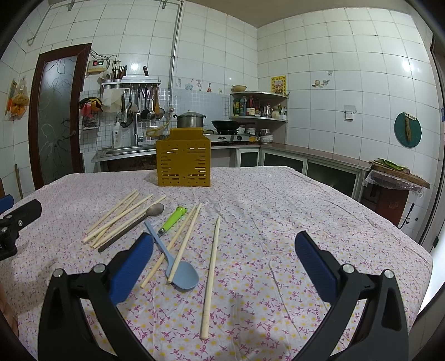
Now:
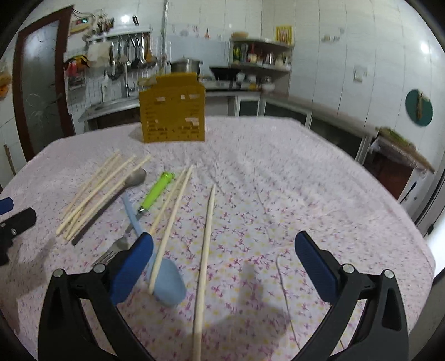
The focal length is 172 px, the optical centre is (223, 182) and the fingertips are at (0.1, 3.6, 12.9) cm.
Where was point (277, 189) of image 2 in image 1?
[270, 218]
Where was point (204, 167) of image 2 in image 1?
[210, 205]
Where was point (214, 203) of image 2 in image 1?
[219, 228]
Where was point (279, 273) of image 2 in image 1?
[271, 271]
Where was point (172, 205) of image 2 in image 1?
[186, 229]
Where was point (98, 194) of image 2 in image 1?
[121, 219]
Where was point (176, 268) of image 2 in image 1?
[190, 267]
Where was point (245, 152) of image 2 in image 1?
[244, 194]
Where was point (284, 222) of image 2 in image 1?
[275, 239]
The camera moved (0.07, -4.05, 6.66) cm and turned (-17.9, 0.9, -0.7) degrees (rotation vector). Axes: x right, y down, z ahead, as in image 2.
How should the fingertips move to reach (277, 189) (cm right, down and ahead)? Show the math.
In image 1: (270, 218)
Lens distortion: too large to triangulate
Depth by eye ≈ 25.4 cm
Right of the camera ≈ 8.3 cm
Down from the camera ≈ 1.1 cm
From the fingertips = (right, down, depth) - fingertips = (8.3, 1.1, 25.4) - (0.1, 3.6, 12.9) = (8.2, -2.5, 12.5) cm
Is that point where the fingertips would close? no
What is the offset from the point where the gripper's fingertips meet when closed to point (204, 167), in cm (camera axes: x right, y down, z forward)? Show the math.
In image 1: (210, 205)
Lens distortion: small
Corrected for the turn = (210, 205) rotated by (17.9, -0.9, 0.7) degrees = (207, 151)
Parallax in y = 151 - 167 = -16 px
Pixels from centre = 151 - 182 = -31 px
Depth = (focal length × move down - pixels from centre × move ahead) / parallax = (172 × (-4.05) - (-31) × 6.66) / (-16) = (-696.6 - (-206.46)) / (-16) = -490.14 / (-16) = 30.6 cm
Right of the camera = (x - centre x) × depth / focal length = (204 - 223) × 30.6 / 172 = -3.4 cm
Down from the camera = (y - centre y) × depth / focal length = (167 - 182) × 30.6 / 172 = -2.7 cm
From the fingertips = (right, down, depth) - fingertips = (-3.4, -2.7, 30.6) - (0.1, 3.6, 12.9) = (-3.5, -6.3, 17.7) cm
Is that point where the fingertips would close? no
